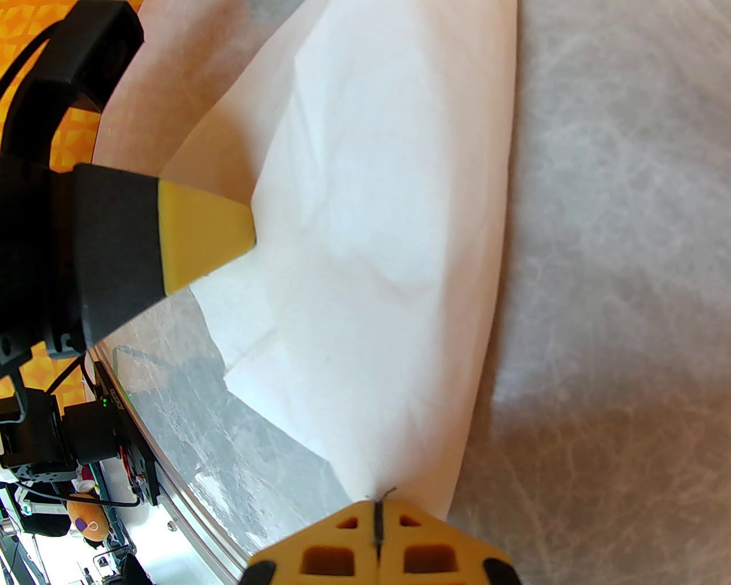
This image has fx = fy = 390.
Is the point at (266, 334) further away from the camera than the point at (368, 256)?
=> Yes.
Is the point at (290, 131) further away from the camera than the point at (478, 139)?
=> Yes.
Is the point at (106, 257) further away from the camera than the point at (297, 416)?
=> No.
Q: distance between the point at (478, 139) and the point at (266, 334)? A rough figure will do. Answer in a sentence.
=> The distance is about 9 centimeters.
